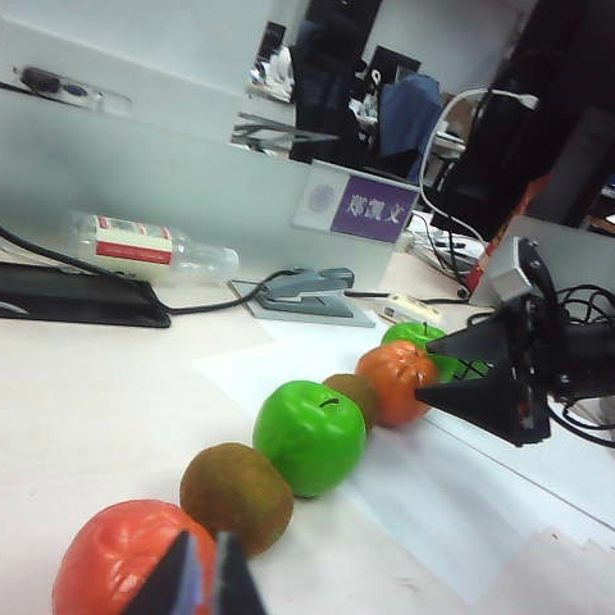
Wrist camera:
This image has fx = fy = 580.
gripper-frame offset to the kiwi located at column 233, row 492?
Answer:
left 1.0 cm, down 17.9 cm, forward 18.0 cm
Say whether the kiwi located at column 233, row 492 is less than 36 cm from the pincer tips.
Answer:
yes
